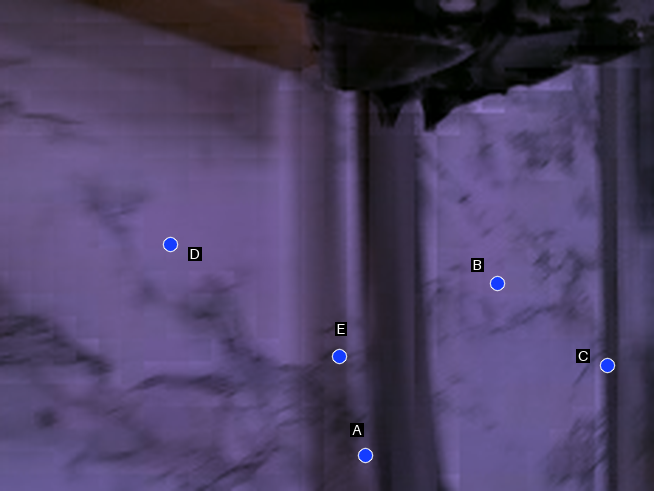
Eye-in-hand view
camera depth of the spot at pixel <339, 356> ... 25.2 centimeters
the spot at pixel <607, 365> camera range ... 20.0 centimeters
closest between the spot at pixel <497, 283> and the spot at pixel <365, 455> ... the spot at pixel <365, 455>
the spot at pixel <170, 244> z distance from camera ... 21.1 centimeters
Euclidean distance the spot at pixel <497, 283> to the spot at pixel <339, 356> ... 8.3 centimeters
